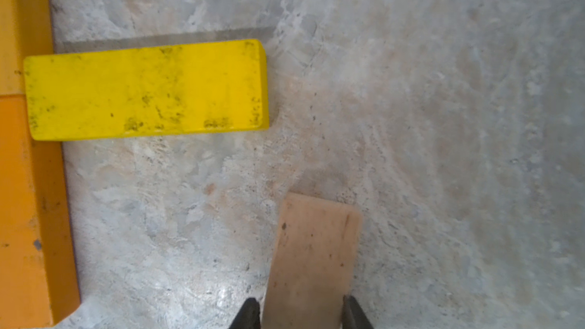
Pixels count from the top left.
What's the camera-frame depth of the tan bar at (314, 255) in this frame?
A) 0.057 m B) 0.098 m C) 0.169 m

B

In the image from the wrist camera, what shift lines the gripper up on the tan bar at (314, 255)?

0.006 m right, then 0.014 m up

